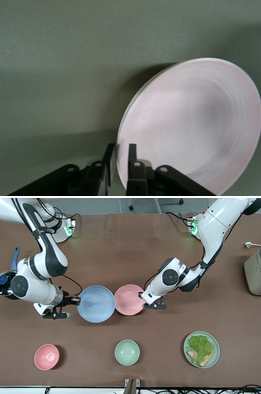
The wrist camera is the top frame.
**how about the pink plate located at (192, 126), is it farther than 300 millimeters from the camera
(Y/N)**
N

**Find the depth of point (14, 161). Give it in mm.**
178 millimeters

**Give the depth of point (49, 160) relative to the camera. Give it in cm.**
18.6 centimeters

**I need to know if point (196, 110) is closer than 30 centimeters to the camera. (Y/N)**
Y

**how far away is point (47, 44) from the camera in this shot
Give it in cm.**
16.0 centimeters

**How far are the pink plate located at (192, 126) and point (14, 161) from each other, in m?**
0.215 meters

